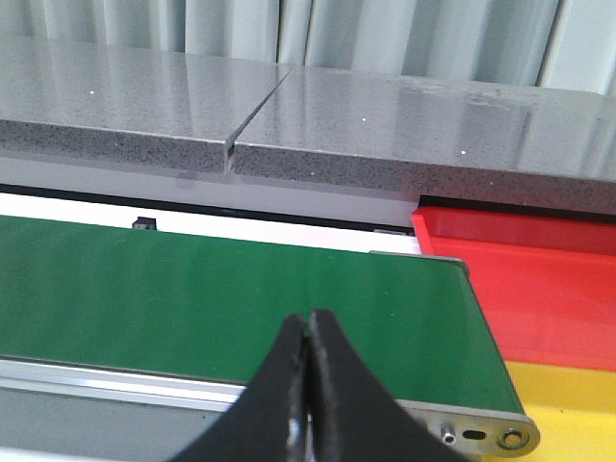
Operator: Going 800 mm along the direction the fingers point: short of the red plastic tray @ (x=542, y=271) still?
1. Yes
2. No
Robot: 2.
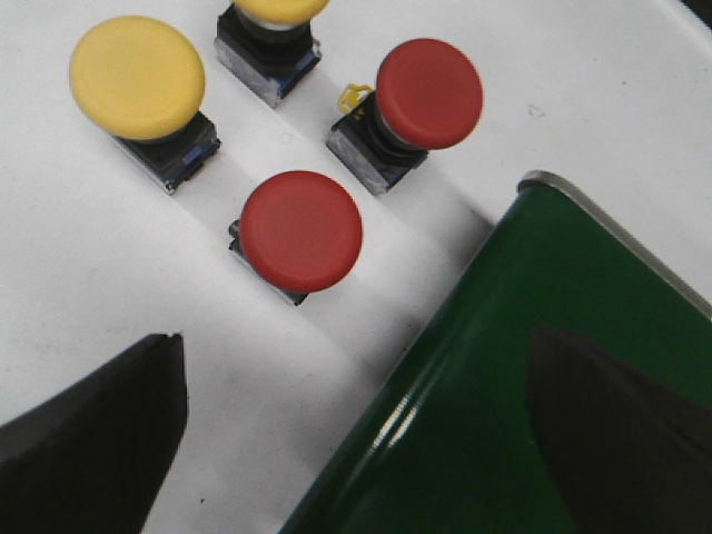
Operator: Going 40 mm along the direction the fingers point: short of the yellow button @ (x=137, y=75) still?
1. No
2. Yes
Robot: 2.
